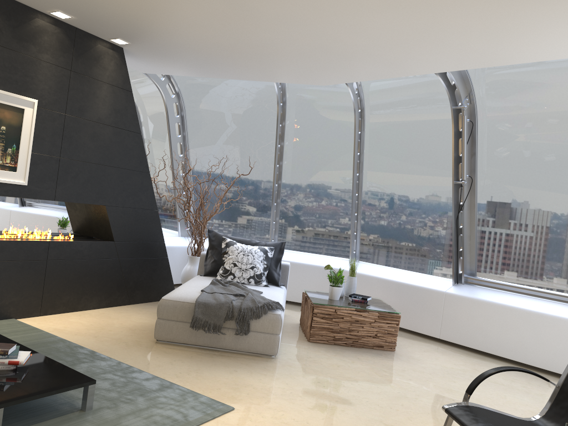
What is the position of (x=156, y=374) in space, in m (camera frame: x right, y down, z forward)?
(-0.97, 1.22, 3.73)

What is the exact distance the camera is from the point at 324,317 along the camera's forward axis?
5.23 metres

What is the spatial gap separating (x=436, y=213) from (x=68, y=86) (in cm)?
458

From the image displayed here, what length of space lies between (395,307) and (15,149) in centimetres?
471

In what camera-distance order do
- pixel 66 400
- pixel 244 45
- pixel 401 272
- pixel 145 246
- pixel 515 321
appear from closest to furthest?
pixel 66 400 < pixel 244 45 < pixel 515 321 < pixel 145 246 < pixel 401 272

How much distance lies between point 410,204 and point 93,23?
4.39 meters

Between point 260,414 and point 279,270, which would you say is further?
point 279,270

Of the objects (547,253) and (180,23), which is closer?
(180,23)

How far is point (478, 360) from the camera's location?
536 cm

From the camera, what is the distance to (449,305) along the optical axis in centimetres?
591

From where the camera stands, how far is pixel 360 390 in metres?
3.96

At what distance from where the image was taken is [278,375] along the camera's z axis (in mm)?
4050

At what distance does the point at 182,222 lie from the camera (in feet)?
25.7

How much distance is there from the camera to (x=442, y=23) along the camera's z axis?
146 inches

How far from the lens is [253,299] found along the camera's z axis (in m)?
4.59

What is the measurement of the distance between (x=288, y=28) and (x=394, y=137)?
9.50ft

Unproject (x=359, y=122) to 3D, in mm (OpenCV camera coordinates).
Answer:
(1060, -1279, 6937)

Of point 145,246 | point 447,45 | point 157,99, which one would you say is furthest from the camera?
point 157,99

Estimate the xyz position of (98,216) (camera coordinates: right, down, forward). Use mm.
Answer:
(-2099, 41, 5566)

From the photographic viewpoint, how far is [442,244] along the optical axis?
21.2 ft

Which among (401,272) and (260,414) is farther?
(401,272)

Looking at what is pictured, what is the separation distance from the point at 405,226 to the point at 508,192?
1.49 meters

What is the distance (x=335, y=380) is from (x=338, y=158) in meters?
3.79
